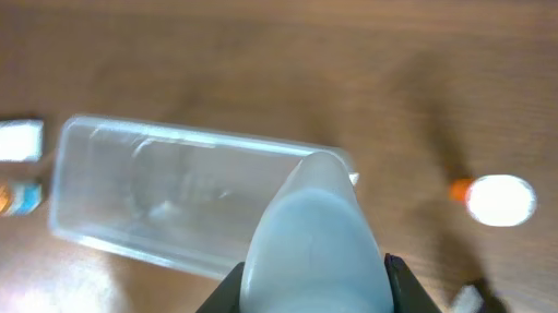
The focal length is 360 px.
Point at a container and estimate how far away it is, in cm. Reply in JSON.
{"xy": [165, 189], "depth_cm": 46.1}
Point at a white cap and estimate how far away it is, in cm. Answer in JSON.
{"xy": [502, 201], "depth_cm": 23.6}
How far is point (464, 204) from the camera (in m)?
0.368
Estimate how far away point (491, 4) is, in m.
0.373
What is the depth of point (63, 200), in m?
0.393
